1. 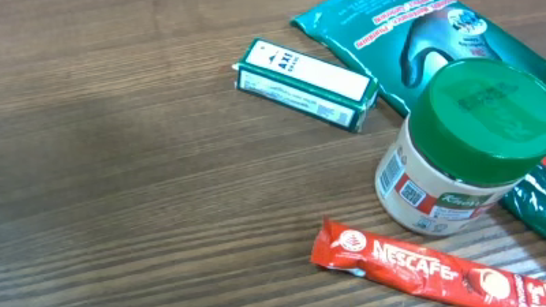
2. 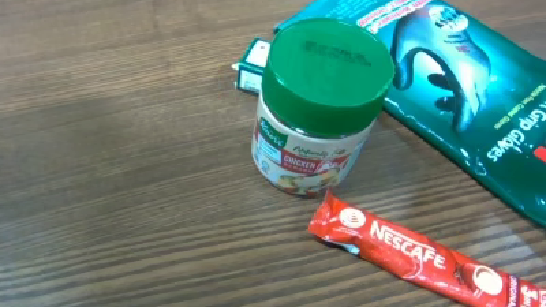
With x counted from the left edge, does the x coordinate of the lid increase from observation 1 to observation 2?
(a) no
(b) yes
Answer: (a)
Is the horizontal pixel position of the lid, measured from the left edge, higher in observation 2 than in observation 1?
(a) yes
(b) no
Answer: (b)
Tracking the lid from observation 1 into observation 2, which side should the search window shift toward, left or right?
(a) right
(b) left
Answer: (b)
